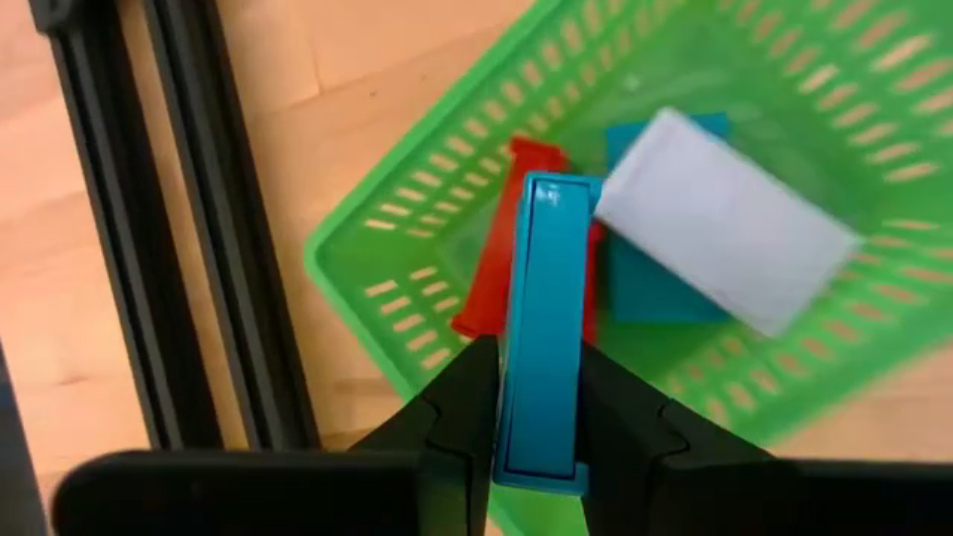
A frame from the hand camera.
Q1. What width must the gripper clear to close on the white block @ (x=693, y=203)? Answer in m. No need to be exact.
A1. 0.04 m

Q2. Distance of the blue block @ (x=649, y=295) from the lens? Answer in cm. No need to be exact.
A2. 15 cm

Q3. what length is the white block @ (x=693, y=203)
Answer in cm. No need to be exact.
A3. 6 cm

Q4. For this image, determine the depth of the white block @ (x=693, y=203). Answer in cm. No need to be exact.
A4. 13 cm

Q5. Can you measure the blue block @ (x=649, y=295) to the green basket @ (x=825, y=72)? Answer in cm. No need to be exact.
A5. 8 cm

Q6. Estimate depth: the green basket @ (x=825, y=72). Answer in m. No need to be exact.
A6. 0.13 m

